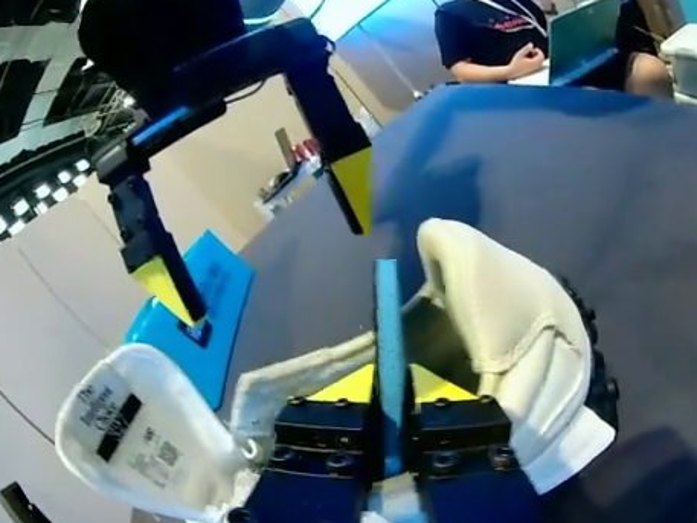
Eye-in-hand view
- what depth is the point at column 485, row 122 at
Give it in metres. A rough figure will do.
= 0.43
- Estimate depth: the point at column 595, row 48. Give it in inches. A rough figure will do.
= 23
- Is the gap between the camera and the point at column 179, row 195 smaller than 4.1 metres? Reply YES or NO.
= YES
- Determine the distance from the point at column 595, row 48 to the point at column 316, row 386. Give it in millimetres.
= 1111
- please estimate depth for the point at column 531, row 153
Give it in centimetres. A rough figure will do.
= 29
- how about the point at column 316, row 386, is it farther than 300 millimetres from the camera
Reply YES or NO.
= NO
